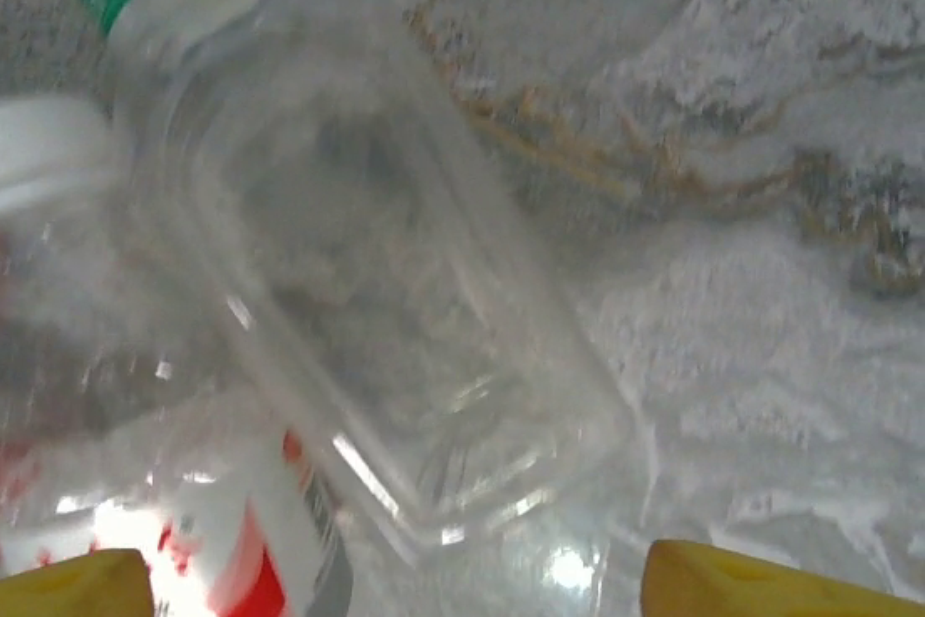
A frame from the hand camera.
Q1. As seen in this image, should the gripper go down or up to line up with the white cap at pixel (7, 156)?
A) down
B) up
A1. B

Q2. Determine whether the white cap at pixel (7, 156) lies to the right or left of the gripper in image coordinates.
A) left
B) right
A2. A

